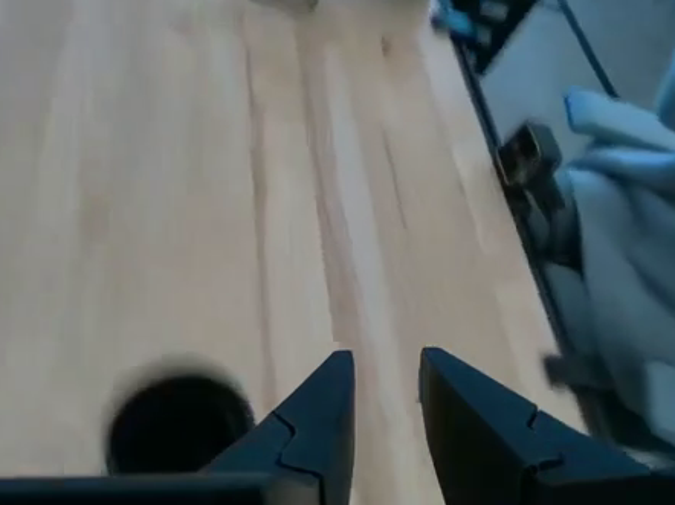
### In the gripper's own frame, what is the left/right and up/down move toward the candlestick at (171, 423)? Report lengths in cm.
left: 10.0 / down: 11.0

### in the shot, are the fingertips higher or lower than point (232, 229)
lower

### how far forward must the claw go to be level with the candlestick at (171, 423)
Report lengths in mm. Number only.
129

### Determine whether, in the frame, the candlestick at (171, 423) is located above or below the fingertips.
below

